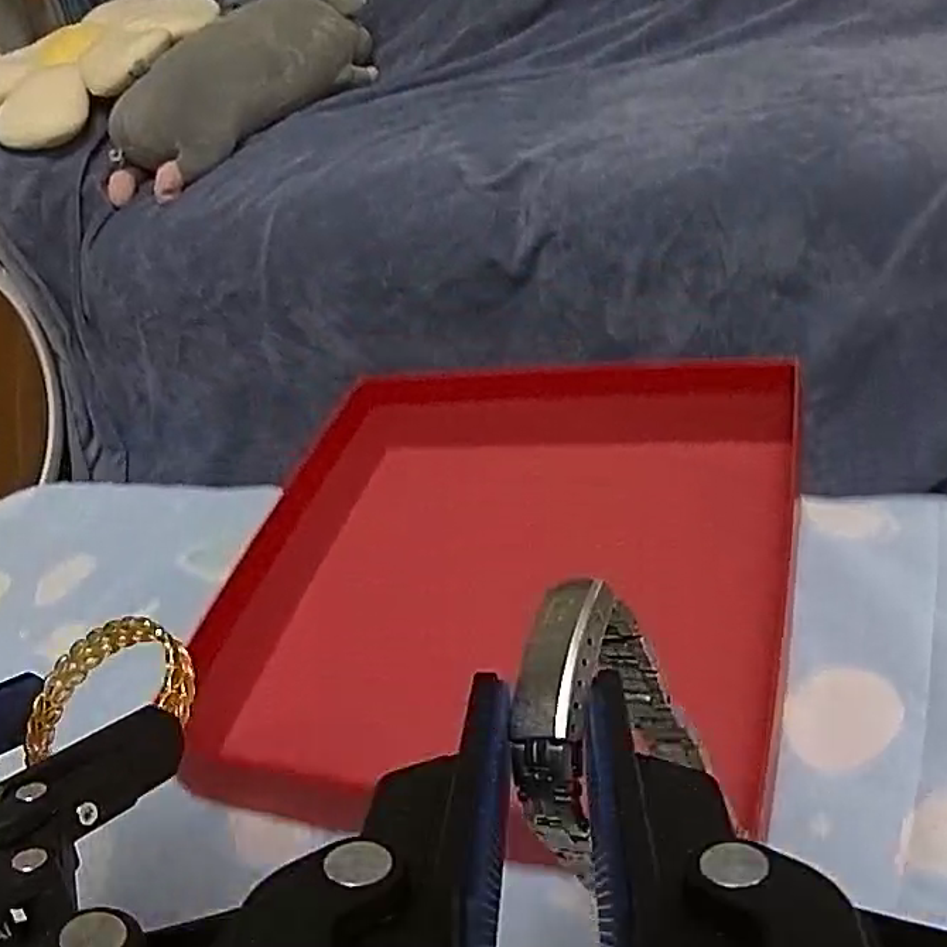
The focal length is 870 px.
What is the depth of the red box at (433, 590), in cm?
38.4
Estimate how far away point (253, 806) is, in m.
0.320
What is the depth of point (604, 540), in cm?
40.7
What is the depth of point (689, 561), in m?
0.384
